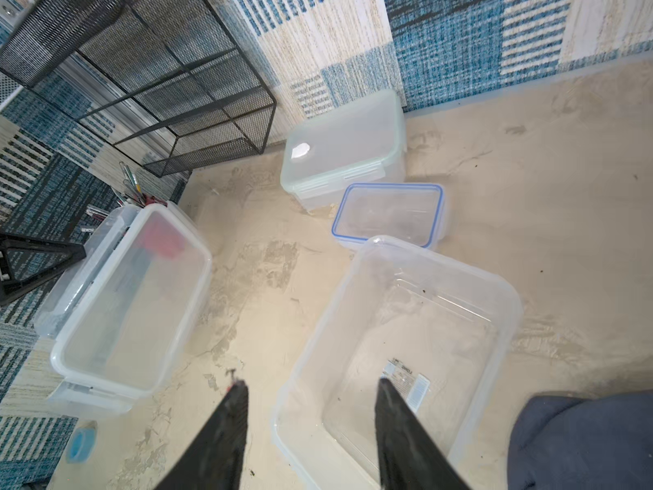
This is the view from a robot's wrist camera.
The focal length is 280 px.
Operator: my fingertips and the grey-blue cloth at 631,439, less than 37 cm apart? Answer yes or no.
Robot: Yes.
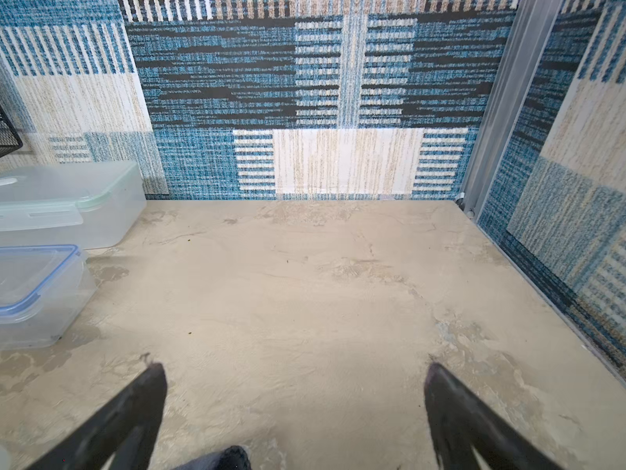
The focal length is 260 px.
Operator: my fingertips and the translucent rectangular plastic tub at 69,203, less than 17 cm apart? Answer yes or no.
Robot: No.
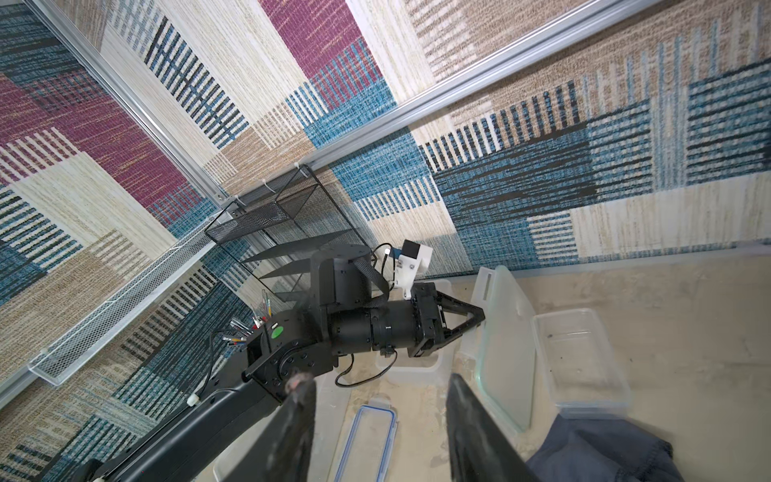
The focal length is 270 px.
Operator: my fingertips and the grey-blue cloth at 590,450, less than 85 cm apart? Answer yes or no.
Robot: Yes.
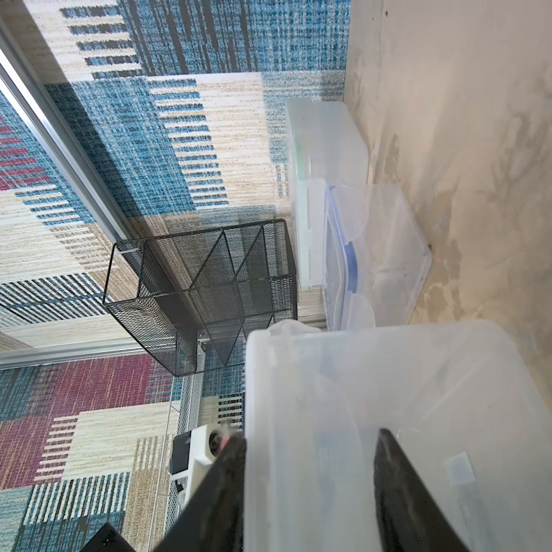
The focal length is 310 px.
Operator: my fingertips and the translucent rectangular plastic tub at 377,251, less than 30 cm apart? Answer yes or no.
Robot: Yes.
